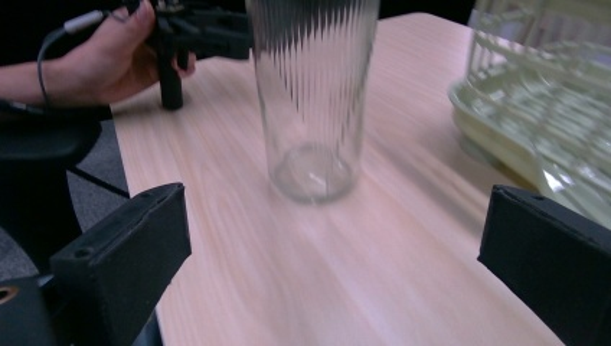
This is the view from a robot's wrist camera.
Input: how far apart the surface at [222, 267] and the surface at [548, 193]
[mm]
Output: 246 millimetres
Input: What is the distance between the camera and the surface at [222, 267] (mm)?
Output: 220 millimetres
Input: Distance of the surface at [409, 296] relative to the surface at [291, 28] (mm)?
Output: 179 millimetres
